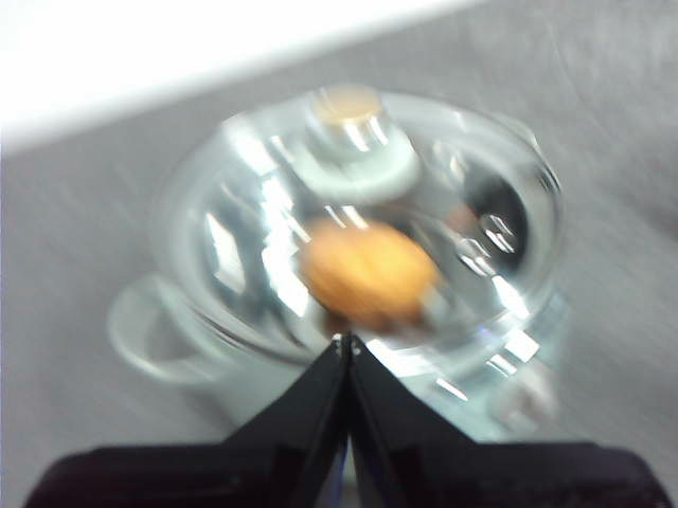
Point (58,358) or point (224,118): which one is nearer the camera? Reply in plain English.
Point (58,358), by the look of it.
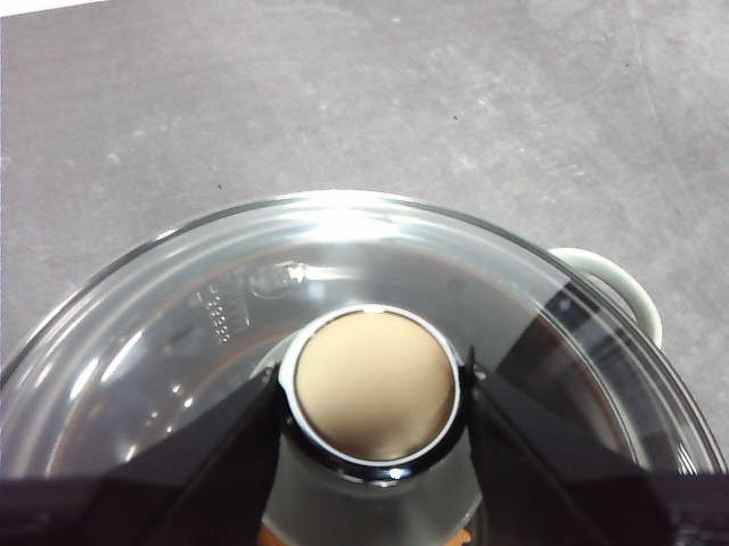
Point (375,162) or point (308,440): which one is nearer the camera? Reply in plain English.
Point (308,440), by the look of it.
